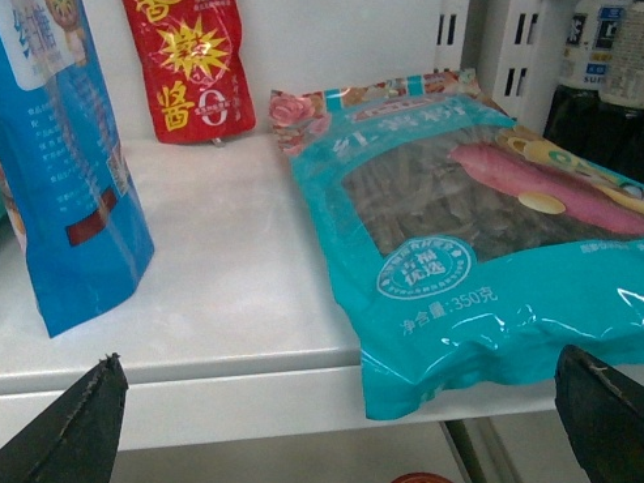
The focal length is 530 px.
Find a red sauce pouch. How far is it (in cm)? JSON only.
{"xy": [187, 55], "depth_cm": 45.6}
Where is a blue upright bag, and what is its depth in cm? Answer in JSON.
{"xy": [58, 135], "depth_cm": 21.4}
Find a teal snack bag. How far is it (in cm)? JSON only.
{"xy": [487, 251], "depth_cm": 22.8}
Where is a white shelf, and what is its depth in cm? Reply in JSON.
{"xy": [226, 396], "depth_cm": 22.3}
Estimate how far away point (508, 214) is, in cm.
24.7
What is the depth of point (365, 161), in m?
0.345
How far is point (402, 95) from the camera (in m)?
0.460
